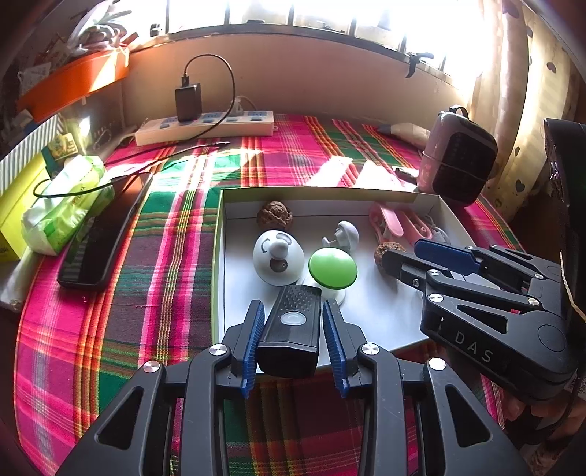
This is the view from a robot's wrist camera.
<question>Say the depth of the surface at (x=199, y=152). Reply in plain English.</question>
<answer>About 29.1 centimeters.</answer>
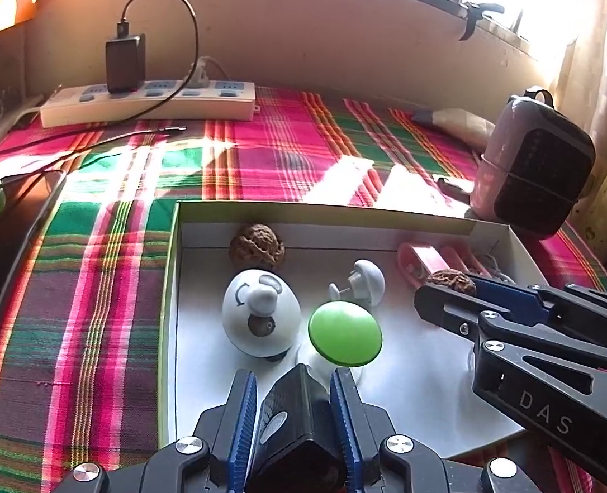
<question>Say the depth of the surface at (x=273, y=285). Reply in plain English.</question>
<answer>About 16.3 centimeters.</answer>
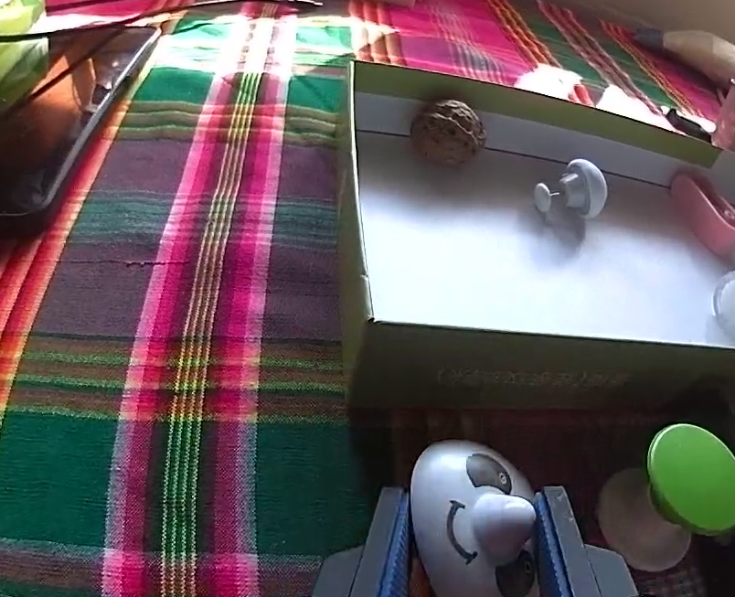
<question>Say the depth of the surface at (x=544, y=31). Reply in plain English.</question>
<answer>About 43.5 centimeters.</answer>
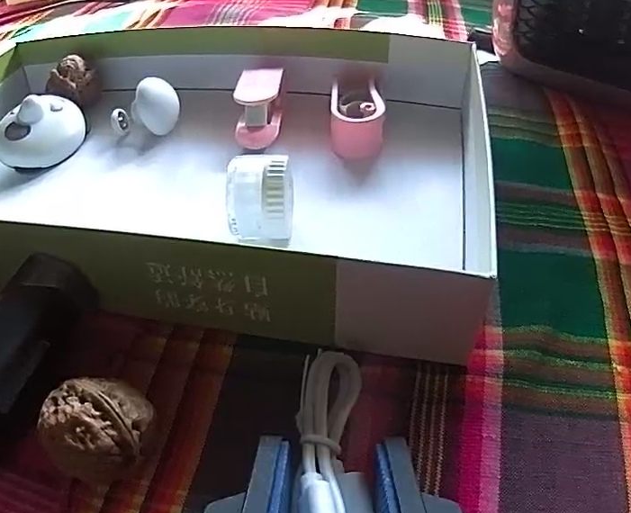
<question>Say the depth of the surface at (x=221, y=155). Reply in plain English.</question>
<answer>About 22.2 centimeters.</answer>
